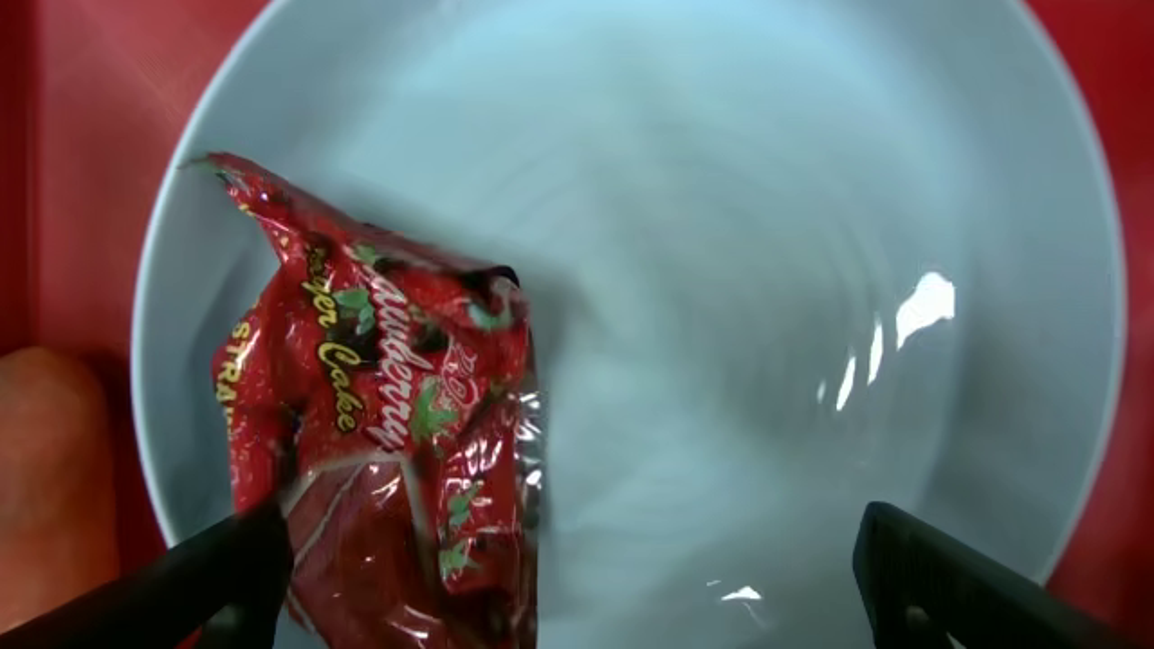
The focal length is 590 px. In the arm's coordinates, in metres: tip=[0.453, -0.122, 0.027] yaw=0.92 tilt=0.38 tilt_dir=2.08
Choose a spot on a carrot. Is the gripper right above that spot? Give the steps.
Carrot: pixel (58, 498)
Where the gripper would land: (552, 470)
Gap right in the image ≈ -0.085 m
Gap up in the image ≈ 0.003 m
Image right, in the arm's axes = (cos(yaw), sin(yaw)) = (cos(0.92), sin(0.92)) = (0.606, 0.796)
Image up, in the arm's axes = (-sin(yaw), cos(yaw)) = (-0.796, 0.606)
Move = gap right × image right + gap up × image up = -0.085 × (0.606, 0.796) + 0.003 × (-0.796, 0.606) = (-0.054, -0.066) m
Goal = tip + move = (0.453, -0.122) + (-0.054, -0.066) = (0.399, -0.188) m
Distance to move = √((-0.054)² + (-0.066)²) = 0.085 m
Lined up (within 0.02 m)? 0.085 ≥ 0.02, so no
